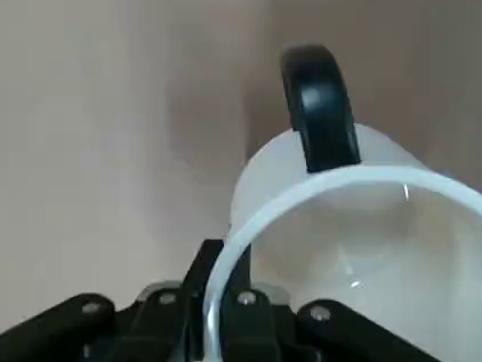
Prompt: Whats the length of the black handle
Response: 4 cm

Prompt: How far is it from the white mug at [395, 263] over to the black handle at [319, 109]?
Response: 10 cm

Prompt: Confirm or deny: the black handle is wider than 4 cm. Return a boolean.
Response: false

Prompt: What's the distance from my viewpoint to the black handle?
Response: 12 cm

